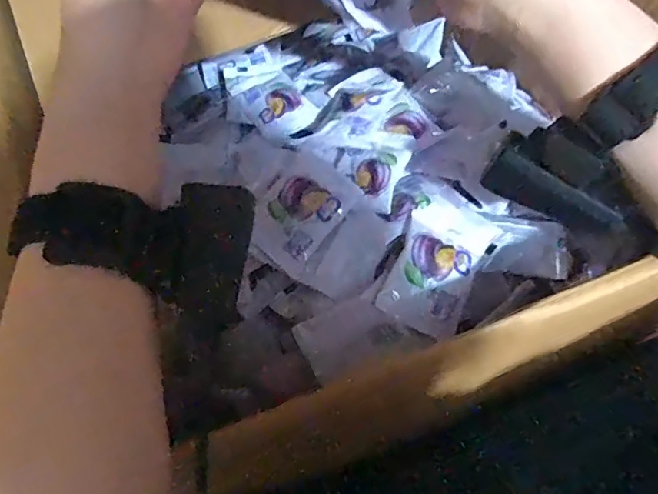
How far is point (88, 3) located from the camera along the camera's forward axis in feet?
0.715

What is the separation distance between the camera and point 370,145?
37.9 cm

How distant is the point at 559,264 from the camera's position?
34.3 cm

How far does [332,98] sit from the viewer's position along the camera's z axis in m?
0.424

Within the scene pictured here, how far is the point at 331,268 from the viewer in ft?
1.106

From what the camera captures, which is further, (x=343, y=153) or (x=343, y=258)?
(x=343, y=153)

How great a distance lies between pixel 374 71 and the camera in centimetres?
43.5

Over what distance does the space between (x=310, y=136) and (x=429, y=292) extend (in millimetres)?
151

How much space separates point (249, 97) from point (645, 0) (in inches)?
11.68

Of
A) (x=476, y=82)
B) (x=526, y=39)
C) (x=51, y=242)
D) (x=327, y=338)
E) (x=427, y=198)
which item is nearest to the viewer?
(x=51, y=242)

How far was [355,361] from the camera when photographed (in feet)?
1.040

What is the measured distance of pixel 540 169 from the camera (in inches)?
10.87

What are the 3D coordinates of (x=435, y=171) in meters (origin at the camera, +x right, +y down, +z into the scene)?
(0.077, -0.055, 0.384)

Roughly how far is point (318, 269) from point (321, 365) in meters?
0.061

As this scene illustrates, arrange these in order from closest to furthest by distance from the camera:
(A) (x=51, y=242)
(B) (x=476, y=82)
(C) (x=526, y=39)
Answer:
1. (A) (x=51, y=242)
2. (C) (x=526, y=39)
3. (B) (x=476, y=82)

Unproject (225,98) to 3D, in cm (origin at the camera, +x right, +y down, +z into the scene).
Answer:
(-9.3, -13.4, 46.7)

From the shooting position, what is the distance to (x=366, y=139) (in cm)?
38.0

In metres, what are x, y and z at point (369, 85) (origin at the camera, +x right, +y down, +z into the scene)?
(0.032, -0.128, 0.418)

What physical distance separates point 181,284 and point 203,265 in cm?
1.4

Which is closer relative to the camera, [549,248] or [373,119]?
[549,248]

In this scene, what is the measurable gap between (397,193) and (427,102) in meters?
0.112

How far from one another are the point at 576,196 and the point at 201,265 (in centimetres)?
19.3

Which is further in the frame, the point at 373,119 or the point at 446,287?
the point at 373,119
